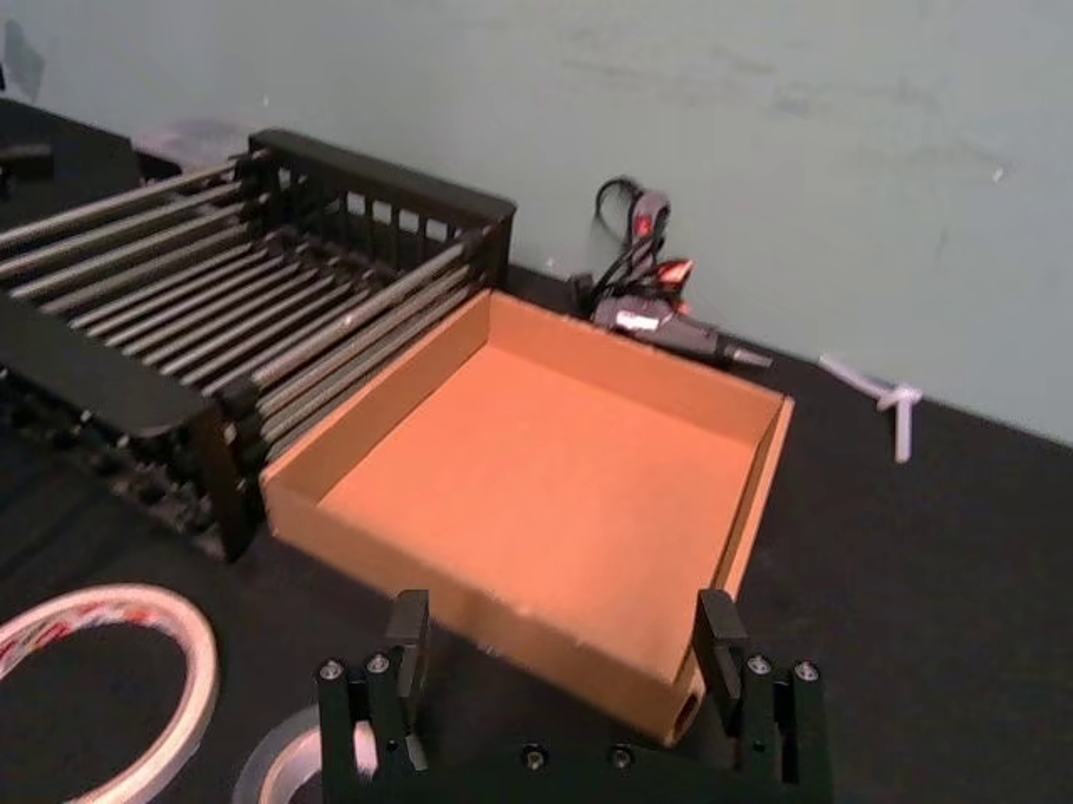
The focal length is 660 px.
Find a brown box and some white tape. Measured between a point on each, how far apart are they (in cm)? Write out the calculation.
Brown box: at (549, 473), depth ≈ 35.9 cm
White tape: at (151, 607), depth ≈ 26.6 cm
Gap across the image ≈ 16.9 cm
Depth gap = 35.9 - 26.6 = 9.3 cm
Total distance = √(gap across the image² + depth gap²) = √(16.9² + 9.3²) = 19.3 cm
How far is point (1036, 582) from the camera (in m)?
0.34
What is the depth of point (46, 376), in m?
0.25
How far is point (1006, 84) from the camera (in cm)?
34.4
